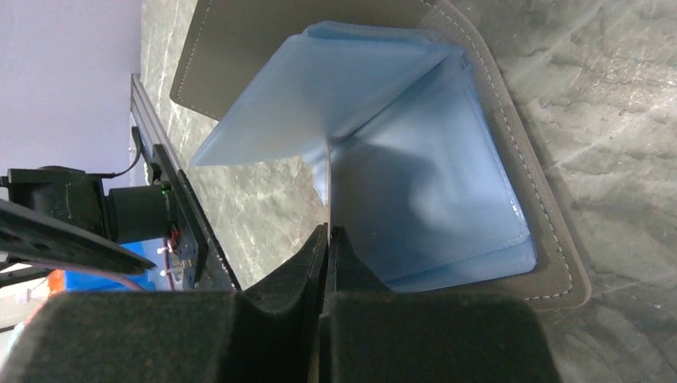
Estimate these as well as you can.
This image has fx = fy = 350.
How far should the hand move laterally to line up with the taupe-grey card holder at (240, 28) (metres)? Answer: 0.029 to the left
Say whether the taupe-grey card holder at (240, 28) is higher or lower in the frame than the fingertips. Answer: higher
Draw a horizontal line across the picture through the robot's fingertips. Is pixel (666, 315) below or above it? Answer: below
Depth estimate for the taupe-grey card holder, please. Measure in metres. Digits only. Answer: 0.115
